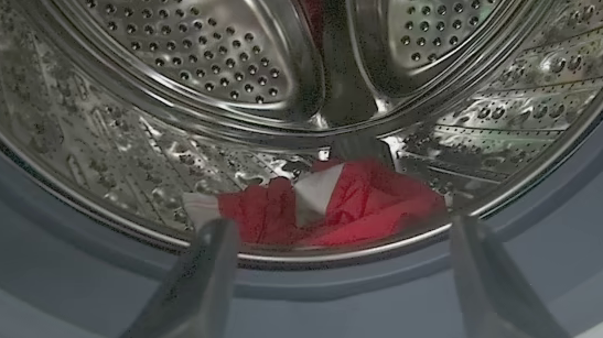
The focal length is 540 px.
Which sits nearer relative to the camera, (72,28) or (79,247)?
(79,247)

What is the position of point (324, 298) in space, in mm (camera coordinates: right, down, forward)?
(12, 68, 280)

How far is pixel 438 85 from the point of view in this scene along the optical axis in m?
0.591

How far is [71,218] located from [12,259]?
53 mm

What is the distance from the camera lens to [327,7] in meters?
0.558

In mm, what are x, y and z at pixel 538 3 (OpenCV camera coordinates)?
(231, -162, 517)

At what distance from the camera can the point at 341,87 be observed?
0.603 m

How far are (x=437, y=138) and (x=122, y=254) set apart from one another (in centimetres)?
36.6

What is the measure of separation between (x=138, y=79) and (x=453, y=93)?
1.087 ft

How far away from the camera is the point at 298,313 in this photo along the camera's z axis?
27.1 cm

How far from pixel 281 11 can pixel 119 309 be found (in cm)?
39.0

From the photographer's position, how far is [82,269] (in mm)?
251

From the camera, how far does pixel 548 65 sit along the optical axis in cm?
47.9

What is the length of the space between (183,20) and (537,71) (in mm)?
346

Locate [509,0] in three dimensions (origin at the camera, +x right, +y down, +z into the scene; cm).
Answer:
(21.0, -17.1, 53.8)

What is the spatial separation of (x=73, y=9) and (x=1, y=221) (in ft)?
1.203

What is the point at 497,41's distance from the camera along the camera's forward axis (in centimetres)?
55.1

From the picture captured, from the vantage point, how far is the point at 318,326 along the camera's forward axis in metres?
0.262

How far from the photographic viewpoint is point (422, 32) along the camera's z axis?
1.881 feet
